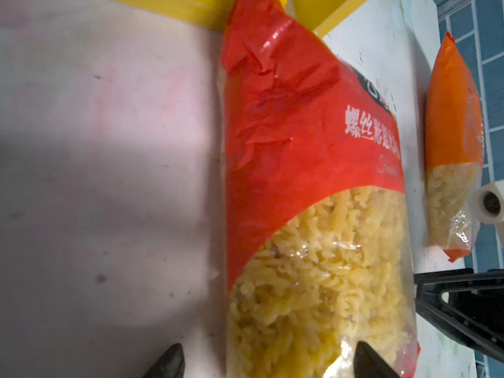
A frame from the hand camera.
does the gripper need to shift left to line up with the orange plastic bag located at x=453, y=112
(Y/N)

N.

To point directly at the orange plastic bag located at x=453, y=112, which way does the arm need to shift in the wrist camera view, upward or downward?

Up.

what's the forward distance to the orange plastic bag located at x=453, y=112 from the fingertips along the gripper's axis

~25.2 centimeters.

